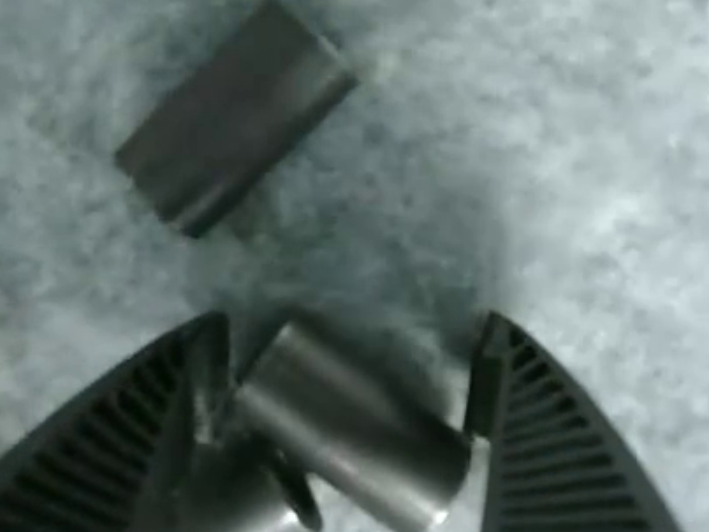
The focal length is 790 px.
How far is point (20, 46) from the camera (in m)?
0.118
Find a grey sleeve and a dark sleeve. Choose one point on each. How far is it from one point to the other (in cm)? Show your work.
Grey sleeve: at (358, 430), depth ≈ 10.6 cm
Dark sleeve: at (238, 113), depth ≈ 10.6 cm
Gap in the image plane ≈ 4.5 cm
Depth gap = 10.6 - 10.6 = 0.0 cm
Straight-line distance = √(gap in the image plane² + depth gap²) = √(4.5² + 0.0²) = 4.5 cm
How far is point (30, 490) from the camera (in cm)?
8.6
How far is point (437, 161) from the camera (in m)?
0.117
